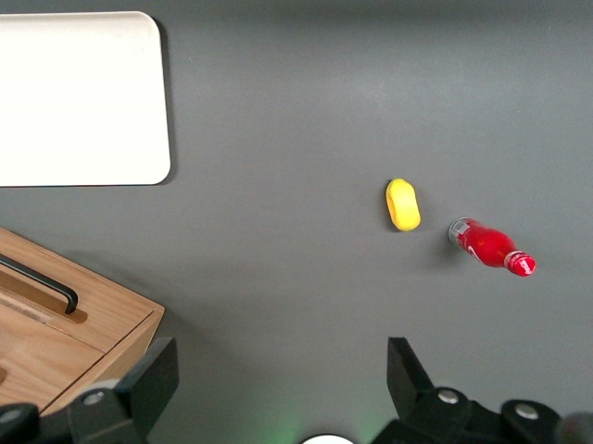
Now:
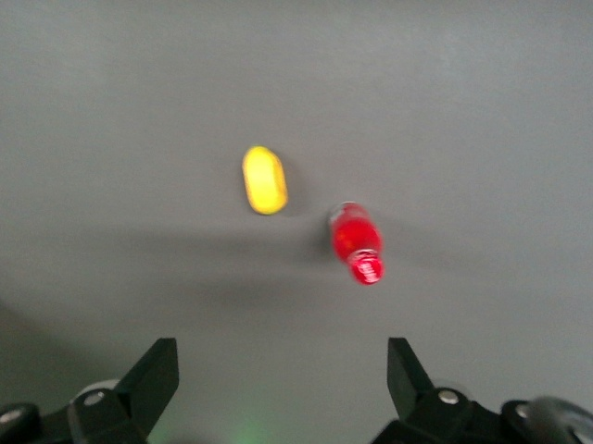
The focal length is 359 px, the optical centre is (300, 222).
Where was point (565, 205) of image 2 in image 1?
out of view
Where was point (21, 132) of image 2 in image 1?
[208, 180]
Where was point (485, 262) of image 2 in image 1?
[579, 258]
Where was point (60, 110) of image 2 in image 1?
[239, 161]
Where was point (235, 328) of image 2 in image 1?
[374, 326]
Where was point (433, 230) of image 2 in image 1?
[534, 235]
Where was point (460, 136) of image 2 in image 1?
[553, 159]
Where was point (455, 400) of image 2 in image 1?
on the gripper
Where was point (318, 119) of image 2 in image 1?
[440, 154]
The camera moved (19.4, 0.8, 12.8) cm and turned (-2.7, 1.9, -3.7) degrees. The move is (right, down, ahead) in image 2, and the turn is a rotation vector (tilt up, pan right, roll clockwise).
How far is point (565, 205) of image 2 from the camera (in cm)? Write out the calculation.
Match in image 1: out of view, so can't triangulate
Depth by eye ≈ 47.9 cm
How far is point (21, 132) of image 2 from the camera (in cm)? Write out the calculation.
Match in image 1: (208, 180)
Lens distortion: small
Corrected for the turn = (208, 180) rotated by (2.7, -1.9, 3.7) degrees = (198, 156)
Parallax in x = 198 - 21 = 177 px
Pixels from centre = 198 - 300 = -102 px
Depth = (focal length · move right - pixels from centre · move ahead) / parallax = (359 · 19.4 - (-102) · 12.8) / 177 = (6964.6 - (-1305.6)) / 177 = 8270.2 / 177 = 46.7 cm
